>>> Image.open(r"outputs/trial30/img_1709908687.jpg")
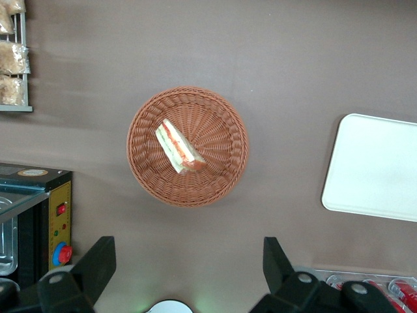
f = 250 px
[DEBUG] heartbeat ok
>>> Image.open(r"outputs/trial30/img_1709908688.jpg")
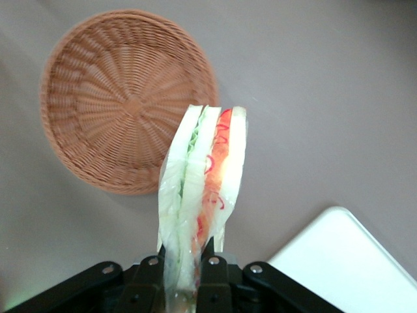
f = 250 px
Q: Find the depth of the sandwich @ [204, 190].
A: 147 mm
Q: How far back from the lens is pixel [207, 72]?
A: 393 mm
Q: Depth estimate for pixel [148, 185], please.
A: 419 mm
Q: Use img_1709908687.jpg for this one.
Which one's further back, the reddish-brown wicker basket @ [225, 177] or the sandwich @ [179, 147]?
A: The reddish-brown wicker basket
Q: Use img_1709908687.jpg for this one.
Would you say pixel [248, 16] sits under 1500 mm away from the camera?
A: Yes
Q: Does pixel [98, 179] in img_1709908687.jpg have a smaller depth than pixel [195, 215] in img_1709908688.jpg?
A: No
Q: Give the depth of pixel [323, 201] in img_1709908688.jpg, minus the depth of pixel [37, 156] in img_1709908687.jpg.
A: -191 mm
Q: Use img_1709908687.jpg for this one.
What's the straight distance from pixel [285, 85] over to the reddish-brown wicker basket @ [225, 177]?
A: 278 mm
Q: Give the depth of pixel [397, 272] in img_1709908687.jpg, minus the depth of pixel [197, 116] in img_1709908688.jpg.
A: 559 mm
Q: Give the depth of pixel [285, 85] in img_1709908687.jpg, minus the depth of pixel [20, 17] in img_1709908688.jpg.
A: 190 mm
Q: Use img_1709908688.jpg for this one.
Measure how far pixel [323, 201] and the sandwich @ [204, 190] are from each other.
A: 388 mm
